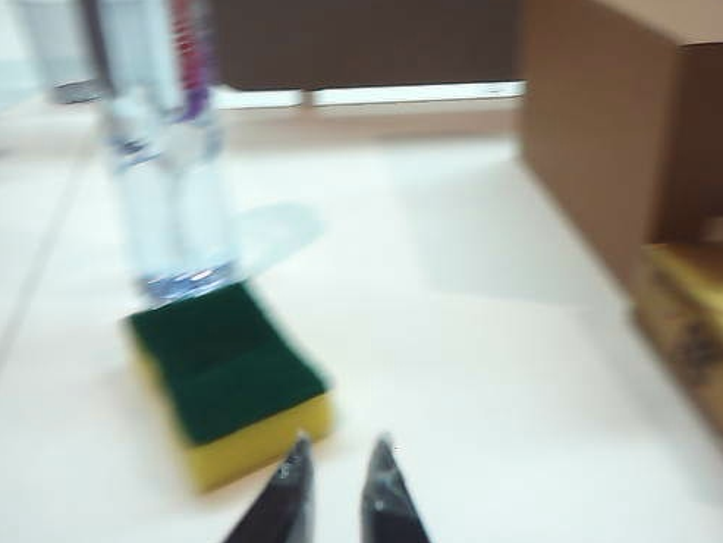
Q: What gripper opening do I need for the sponge seen at x=236, y=386 in meters?
A: 0.062
